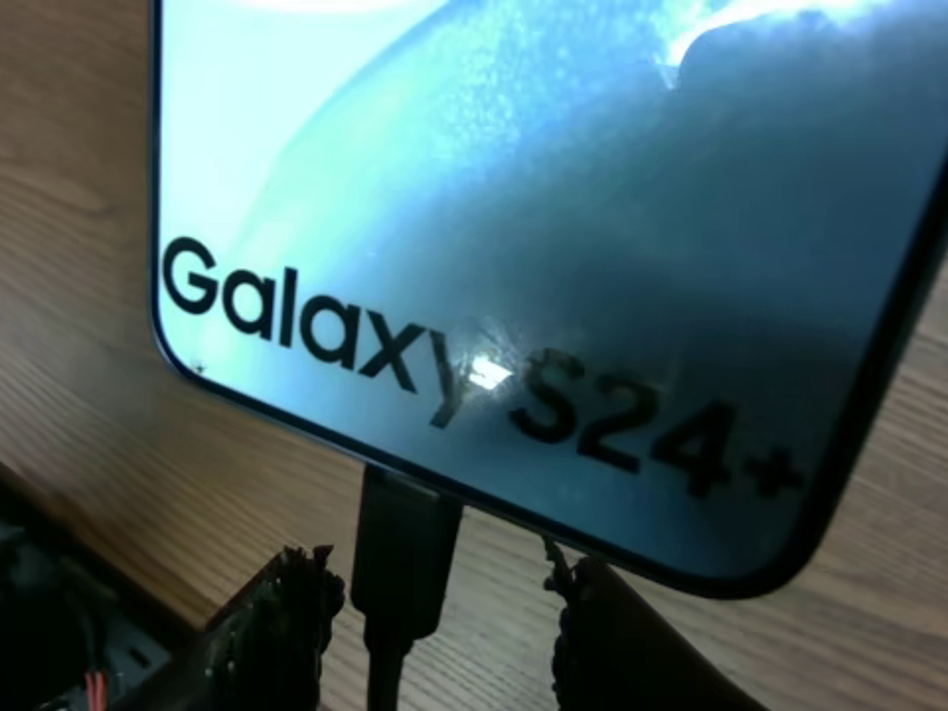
Straight-line distance, gripper fingertips to the phone seen at (552, 228)? Report lengths in cm. Answer: 6.1 cm, roughly.
